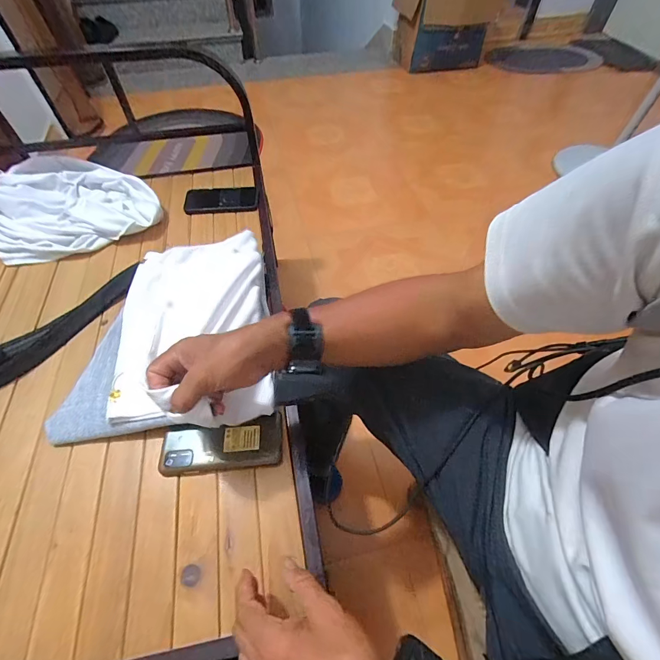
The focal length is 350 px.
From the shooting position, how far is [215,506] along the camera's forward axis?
1.441ft

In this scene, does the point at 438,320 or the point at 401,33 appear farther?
the point at 401,33

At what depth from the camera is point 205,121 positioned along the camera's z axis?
174.1cm

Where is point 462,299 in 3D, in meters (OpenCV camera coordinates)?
(0.138, -0.032, 0.360)

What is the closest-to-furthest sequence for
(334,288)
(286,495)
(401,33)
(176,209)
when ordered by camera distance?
(286,495) < (176,209) < (334,288) < (401,33)

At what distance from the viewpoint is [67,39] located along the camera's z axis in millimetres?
1633

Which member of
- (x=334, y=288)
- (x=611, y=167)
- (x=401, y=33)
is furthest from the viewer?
(x=401, y=33)

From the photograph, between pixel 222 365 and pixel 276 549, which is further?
pixel 276 549

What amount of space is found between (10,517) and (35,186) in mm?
721

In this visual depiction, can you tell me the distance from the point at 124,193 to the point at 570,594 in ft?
3.14

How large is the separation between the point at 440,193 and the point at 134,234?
1.12 m

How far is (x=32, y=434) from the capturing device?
0.50 metres

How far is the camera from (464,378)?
19.15 inches

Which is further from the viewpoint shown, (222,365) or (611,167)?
(222,365)

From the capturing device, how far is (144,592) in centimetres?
38.7

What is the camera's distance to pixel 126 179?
751 millimetres

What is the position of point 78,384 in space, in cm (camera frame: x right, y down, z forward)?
(-36.0, 7.7, 49.7)

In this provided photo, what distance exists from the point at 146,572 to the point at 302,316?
34.5 centimetres

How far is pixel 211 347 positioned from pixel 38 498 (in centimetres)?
33.4

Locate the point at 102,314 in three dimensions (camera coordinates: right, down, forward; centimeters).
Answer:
(-40.0, -2.6, 61.0)

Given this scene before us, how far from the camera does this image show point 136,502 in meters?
0.44

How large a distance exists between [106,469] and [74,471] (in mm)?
43

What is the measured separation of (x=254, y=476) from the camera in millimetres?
459
